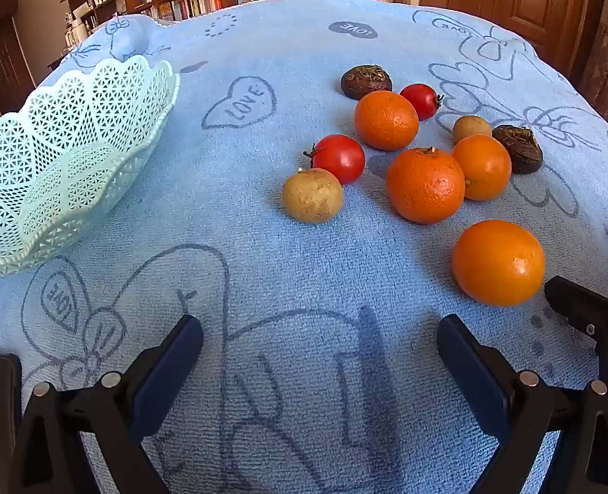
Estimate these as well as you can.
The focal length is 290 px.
Give me the depth of the blue towel at x=301, y=258. Give it in inches. Round it. Format: JSON
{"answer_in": 5}
Distance from camera to the surface at x=319, y=30 minus distance to the surface at x=497, y=106: what is it in inches? Round it. Format: JSON
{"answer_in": 4}
From the camera's point of view, is the surface at x=369, y=415 more than 5 inches away? Format: JSON
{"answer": false}
How far away does the surface at x=559, y=318 sit from the point where this was shot in inches? Round it. Format: JSON
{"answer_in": 4}
What depth would a depth sensor at the camera report for the surface at x=368, y=147 in inches? Round it. Format: JSON
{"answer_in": 7}
Is it the case that the surface at x=415, y=220 is closer to the camera than the surface at x=482, y=408? Format: JSON
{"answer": false}
Straight-line distance, the surface at x=415, y=220 to the blue towel at x=301, y=258 in inches? Round it. Format: JSON
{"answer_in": 2}
